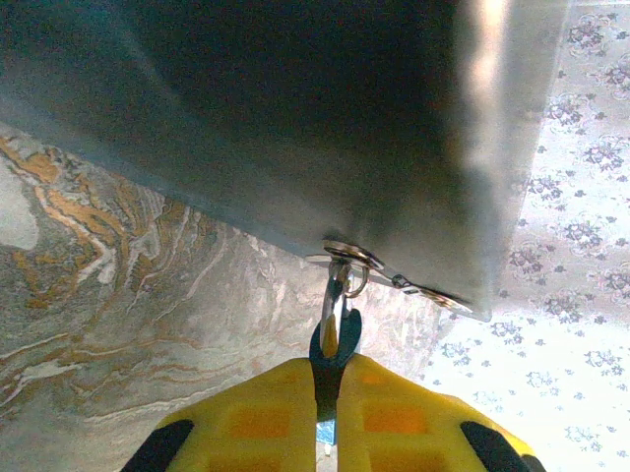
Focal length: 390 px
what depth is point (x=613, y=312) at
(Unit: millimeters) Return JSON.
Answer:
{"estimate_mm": 545}
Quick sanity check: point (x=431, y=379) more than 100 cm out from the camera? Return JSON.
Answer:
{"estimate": false}
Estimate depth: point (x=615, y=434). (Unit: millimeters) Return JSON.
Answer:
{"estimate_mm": 539}
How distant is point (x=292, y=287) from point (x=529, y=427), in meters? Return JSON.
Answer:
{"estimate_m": 0.607}
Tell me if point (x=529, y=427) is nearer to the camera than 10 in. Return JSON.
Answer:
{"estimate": false}
